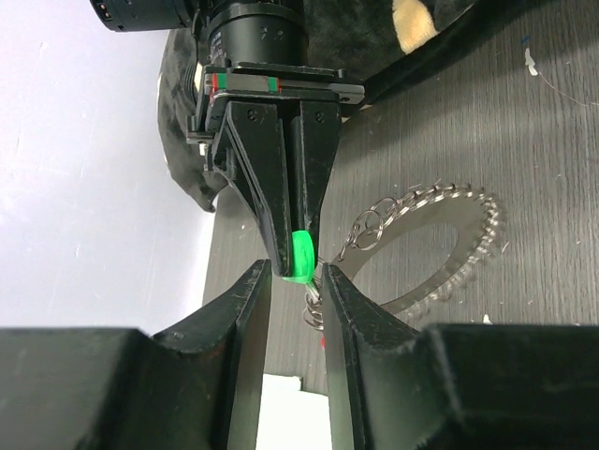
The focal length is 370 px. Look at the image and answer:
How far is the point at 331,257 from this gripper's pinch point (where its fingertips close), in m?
0.318

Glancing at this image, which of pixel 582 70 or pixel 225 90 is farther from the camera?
pixel 582 70

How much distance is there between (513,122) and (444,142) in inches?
2.62

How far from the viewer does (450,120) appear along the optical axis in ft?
1.247

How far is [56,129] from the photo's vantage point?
58.8 centimetres

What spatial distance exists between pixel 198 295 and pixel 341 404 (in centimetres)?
65.7

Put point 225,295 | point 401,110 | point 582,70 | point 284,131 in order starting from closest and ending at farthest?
point 225,295 → point 284,131 → point 582,70 → point 401,110

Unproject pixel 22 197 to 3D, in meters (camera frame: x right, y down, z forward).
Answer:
(-0.420, -0.044, 0.550)

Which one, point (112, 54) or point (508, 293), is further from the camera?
point (112, 54)

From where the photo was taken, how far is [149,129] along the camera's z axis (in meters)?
0.688

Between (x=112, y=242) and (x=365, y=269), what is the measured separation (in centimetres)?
44.7

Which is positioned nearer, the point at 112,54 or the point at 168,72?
the point at 168,72

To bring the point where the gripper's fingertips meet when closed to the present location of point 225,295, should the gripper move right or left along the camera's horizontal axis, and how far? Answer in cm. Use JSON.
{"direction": "left", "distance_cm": 1.9}

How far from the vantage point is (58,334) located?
0.113ft

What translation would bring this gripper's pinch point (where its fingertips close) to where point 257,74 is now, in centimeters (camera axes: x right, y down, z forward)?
(-1.8, -8.9, 2.4)

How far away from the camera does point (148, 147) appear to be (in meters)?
0.683

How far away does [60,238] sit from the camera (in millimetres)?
575

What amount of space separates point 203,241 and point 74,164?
0.256m

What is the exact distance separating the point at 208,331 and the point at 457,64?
1.348 feet

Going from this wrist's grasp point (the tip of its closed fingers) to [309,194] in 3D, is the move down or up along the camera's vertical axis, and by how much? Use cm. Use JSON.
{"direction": "up", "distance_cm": 3.1}

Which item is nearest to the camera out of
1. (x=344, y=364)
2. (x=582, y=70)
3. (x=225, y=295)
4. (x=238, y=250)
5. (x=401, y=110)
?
(x=344, y=364)

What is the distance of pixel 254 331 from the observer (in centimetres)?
9.6

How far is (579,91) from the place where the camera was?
0.296m

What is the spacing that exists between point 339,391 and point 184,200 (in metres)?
0.684

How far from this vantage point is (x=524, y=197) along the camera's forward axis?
12.21 inches

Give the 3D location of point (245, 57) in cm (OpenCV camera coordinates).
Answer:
(-2.9, -8.9, 19.3)

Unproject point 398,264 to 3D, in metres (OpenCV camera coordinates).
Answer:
(0.104, 0.041, 0.390)
